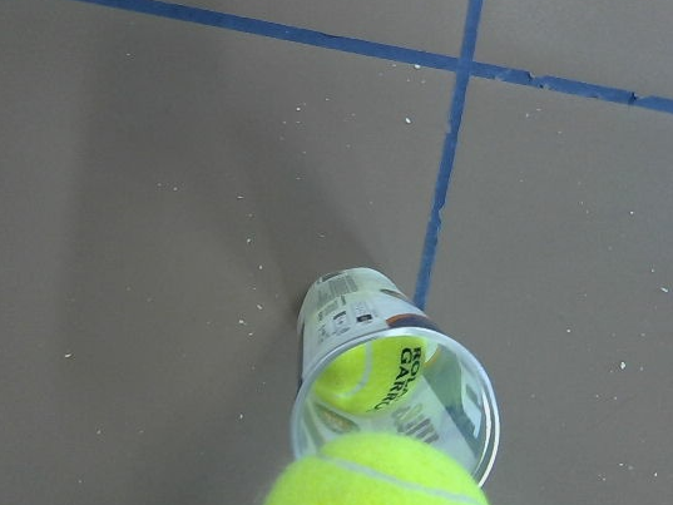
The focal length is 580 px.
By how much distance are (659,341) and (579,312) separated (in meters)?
0.067

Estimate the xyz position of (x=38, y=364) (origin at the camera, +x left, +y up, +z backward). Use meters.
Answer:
(0.212, -0.079, -0.415)

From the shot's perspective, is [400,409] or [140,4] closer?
[400,409]

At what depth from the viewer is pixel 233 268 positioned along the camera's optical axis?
41.4 centimetres

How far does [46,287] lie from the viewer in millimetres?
409

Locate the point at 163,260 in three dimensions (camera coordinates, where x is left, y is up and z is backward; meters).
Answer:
(0.122, -0.005, -0.411)

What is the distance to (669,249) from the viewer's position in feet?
1.409

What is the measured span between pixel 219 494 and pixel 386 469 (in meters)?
0.322

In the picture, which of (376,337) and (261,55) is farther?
(261,55)

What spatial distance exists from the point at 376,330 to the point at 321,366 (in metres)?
0.025

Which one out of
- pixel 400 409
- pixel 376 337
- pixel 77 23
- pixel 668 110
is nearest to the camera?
pixel 376 337

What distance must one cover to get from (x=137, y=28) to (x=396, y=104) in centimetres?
18.5

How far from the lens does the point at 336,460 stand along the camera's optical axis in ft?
0.514

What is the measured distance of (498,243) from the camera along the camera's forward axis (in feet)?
1.385

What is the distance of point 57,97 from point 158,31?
8.3 centimetres

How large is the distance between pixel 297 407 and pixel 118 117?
273mm

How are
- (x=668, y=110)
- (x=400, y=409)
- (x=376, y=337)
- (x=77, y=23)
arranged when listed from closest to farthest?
(x=376, y=337)
(x=400, y=409)
(x=77, y=23)
(x=668, y=110)

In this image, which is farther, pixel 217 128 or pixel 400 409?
pixel 217 128

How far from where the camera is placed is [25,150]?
399 millimetres

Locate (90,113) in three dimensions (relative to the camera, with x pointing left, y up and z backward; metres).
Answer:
(0.169, 0.096, -0.399)

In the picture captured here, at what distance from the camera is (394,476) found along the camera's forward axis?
149 millimetres

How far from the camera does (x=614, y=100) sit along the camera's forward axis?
1.364 feet

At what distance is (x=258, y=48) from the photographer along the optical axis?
1.311 feet
